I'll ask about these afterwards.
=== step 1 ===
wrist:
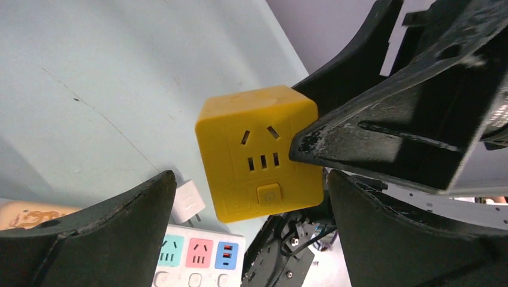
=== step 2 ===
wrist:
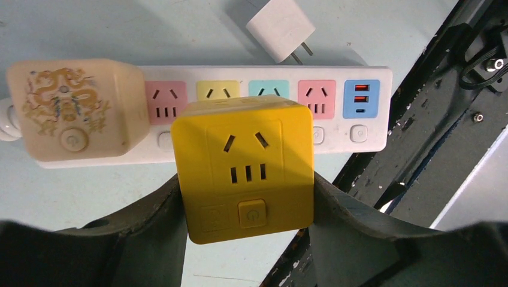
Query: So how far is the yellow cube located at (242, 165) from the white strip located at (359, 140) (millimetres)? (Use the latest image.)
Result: approximately 161 mm
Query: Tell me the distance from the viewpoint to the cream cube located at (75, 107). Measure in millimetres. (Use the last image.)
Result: approximately 141 mm
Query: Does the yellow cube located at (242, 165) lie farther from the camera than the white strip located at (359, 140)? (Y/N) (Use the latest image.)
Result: N
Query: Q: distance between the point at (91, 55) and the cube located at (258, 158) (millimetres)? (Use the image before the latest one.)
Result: approximately 299 mm
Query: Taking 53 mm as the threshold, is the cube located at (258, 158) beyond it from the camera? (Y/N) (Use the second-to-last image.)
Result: Y
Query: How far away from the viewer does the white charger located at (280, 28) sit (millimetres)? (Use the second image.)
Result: approximately 208 mm
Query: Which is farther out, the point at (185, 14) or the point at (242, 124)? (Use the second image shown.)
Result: the point at (185, 14)
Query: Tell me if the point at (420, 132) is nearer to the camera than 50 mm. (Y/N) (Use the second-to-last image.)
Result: N
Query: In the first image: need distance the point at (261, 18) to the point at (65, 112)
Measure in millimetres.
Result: approximately 413 mm
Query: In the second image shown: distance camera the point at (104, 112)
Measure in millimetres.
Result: approximately 144 mm
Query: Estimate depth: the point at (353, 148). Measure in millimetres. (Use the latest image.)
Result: approximately 237 mm
